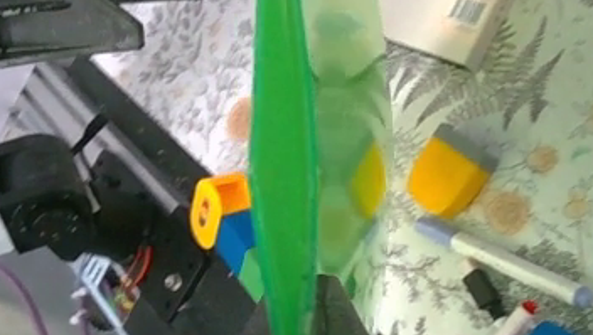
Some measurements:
1. Which is closer to where the photo was taken from, the spot at pixel (32, 164) or the spot at pixel (398, 261)?
the spot at pixel (398, 261)
2. The spot at pixel (472, 219) is how far from the camera?
468 mm
3. Work out how far the spot at pixel (224, 125) is from the camera's viewpoint.
640 mm
4. Does the spot at pixel (590, 283) lie beyond 200 mm of the camera? Yes or no?
yes
5. Calculate the distance from the spot at pixel (221, 276) to the spot at pixel (32, 164).
172 mm
